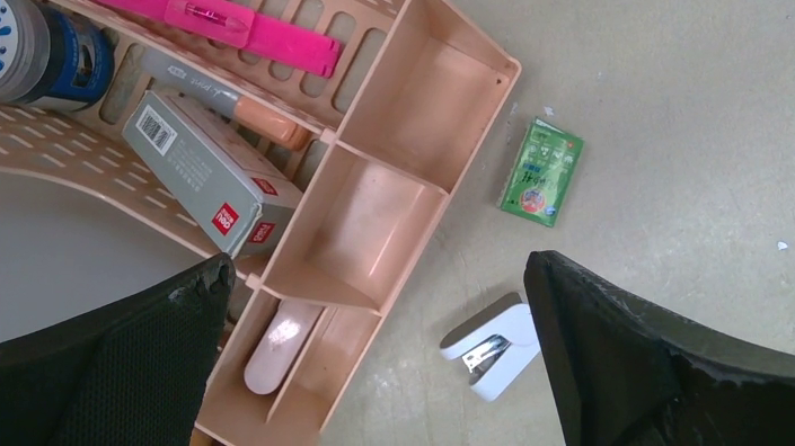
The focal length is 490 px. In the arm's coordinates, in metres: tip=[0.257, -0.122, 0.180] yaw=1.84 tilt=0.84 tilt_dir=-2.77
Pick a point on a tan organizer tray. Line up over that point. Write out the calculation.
Tan organizer tray: at (425, 74)
Where the gripper would land: (424, 226)
Error right in the image ≈ -0.003 m
Error up in the image ≈ 0.092 m
Image right, in the arm's axes = (cos(yaw), sin(yaw)) = (cos(1.84), sin(1.84)) = (-0.266, 0.964)
Image up, in the arm's axes = (-sin(yaw), cos(yaw)) = (-0.964, -0.266)
Move = error right * image right + error up * image up = -0.003 * (-0.266, 0.964) + 0.092 * (-0.964, -0.266) = (-0.088, -0.027) m
Goal = tip + move = (0.257, -0.122) + (-0.088, -0.027) = (0.169, -0.149) m
Length of the move = sqrt((-0.088)^2 + (-0.027)^2) = 0.092 m
Lined up before moving (within 0.02 m)? 0.092 >= 0.02, so no
